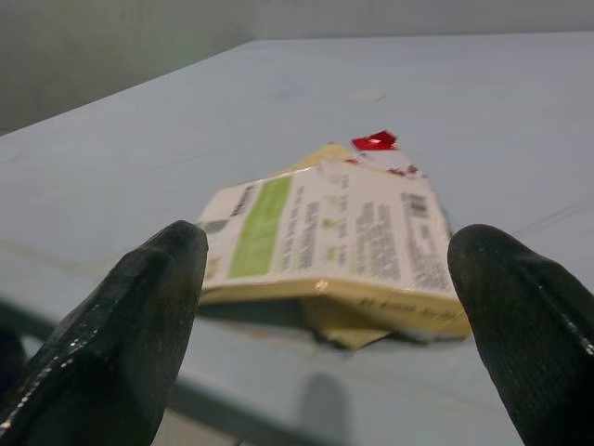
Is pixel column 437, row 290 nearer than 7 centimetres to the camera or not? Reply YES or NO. NO
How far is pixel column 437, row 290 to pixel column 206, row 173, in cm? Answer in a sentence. The actual distance between pixel column 437, row 290 and pixel column 206, row 173 is close to 22.3 centimetres.
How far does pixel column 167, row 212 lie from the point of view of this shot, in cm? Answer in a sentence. Looking through the camera, pixel column 167, row 212 is about 28.0 centimetres away.
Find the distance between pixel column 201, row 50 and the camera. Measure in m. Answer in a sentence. In this image, the depth of pixel column 201, row 50 is roughly 0.946 metres.
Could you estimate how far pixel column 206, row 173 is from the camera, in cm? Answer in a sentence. The estimated depth of pixel column 206, row 173 from the camera is 32.6 centimetres.
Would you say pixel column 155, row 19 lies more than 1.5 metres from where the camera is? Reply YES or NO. NO
